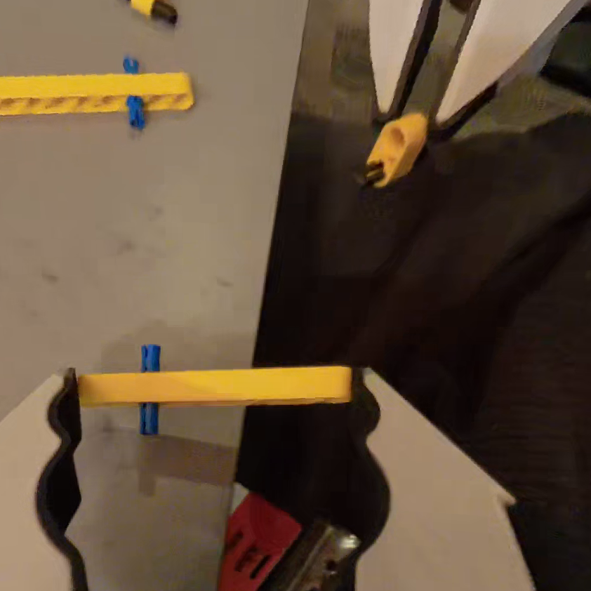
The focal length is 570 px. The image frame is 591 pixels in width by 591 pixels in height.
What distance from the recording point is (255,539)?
231mm

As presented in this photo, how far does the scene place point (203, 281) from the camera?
7.30 inches

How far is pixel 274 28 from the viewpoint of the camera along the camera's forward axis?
237mm

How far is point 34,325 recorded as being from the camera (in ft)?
0.544

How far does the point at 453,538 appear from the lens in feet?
0.269

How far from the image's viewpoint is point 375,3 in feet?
0.497

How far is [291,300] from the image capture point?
0.291 m

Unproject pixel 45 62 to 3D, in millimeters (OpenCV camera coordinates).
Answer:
(-88, -76, 209)

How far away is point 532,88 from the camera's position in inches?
15.36

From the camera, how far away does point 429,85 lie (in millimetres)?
292
